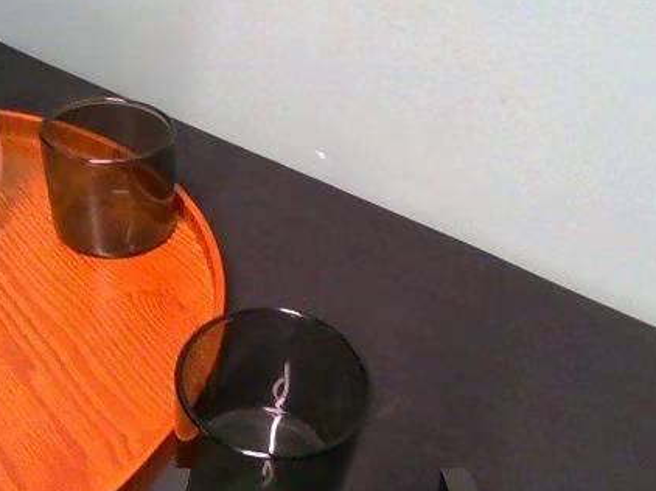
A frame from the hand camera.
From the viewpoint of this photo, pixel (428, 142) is 14.8 inches away.
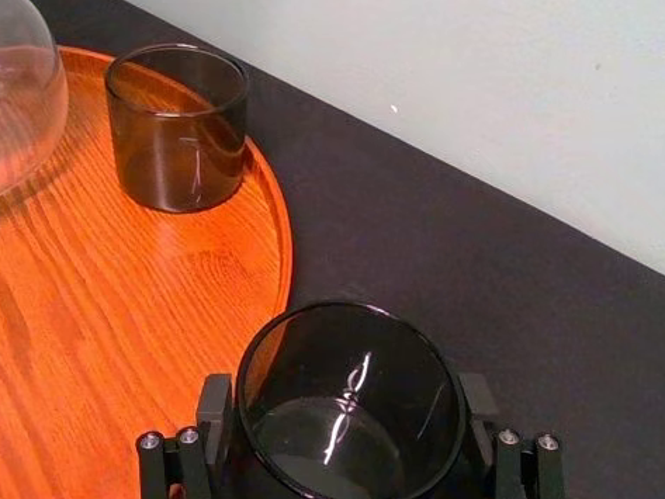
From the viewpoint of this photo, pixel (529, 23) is 11.2 inches away.
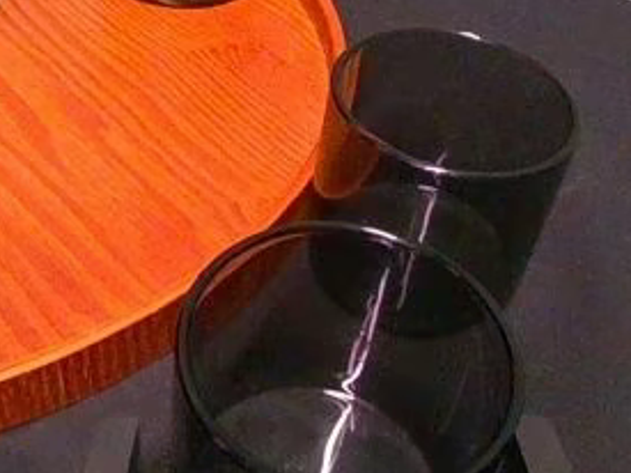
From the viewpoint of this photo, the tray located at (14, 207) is 10.2 inches away.
